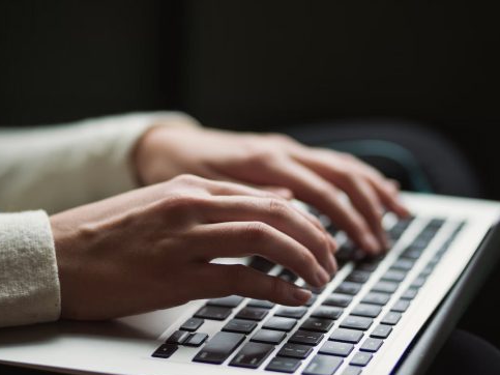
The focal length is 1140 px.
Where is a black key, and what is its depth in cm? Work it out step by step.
Pixel: (219, 348)
Endpoints: (194, 361), (242, 335)
Span in pixels = √((242 - 194)² + (361 - 335)²) = 55 px
True span ≈ 3.3 cm
Distance = focal length · true span / span in pixels = 1140 · 3.3 / 55 = 68.4 cm
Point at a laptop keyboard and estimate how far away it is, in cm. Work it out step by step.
Pixel: (314, 318)
Endpoints: (152, 355), (463, 225)
Span in pixels = √((463 - 152)² + (355 - 225)²) = 337 px
True span ≈ 20.9 cm
Distance = focal length · true span / span in pixels = 1140 · 20.9 / 337 = 70.7 cm
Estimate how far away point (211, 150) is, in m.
0.93
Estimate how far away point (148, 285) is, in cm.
70.4
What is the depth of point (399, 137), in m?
1.07
